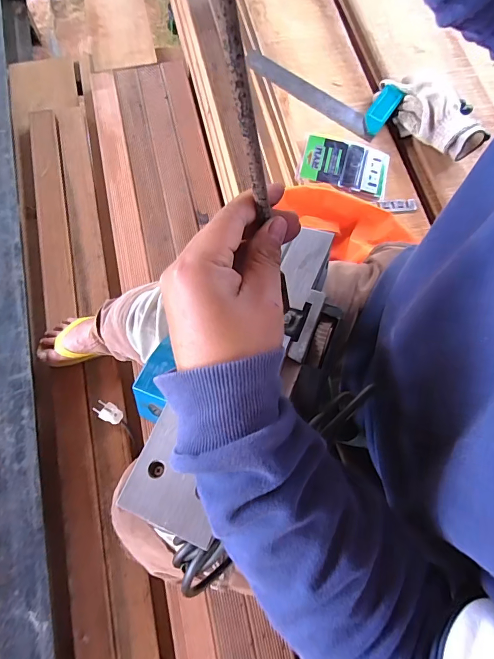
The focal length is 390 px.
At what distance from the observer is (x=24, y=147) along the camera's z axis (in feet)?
3.60

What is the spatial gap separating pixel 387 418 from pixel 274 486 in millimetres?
155

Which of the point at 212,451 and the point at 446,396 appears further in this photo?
the point at 446,396

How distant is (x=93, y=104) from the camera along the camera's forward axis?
3.679 feet

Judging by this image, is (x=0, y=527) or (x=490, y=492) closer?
(x=490, y=492)

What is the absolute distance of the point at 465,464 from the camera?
0.23 meters

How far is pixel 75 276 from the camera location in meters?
0.95

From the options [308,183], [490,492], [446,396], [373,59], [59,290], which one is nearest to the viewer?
[490,492]

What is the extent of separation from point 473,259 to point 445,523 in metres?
0.17

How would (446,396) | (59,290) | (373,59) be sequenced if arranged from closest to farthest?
(446,396), (373,59), (59,290)

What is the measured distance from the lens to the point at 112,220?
100.2 cm

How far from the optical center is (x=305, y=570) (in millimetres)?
221

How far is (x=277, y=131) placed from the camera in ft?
2.51

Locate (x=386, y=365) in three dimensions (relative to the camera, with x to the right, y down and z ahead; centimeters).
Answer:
(11.7, 3.0, 32.5)

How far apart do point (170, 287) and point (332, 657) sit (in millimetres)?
231

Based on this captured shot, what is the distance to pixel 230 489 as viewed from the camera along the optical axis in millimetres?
217

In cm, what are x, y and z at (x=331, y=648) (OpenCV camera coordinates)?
(4.8, 18.2, 22.2)

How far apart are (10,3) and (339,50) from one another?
4.530 feet

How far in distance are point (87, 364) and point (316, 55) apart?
80.8 centimetres

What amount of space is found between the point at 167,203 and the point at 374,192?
0.55 meters

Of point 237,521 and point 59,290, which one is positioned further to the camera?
point 59,290

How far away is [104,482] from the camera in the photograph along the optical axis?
30.92 inches

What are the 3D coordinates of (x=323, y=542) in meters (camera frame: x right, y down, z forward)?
(0.044, 0.122, 0.223)
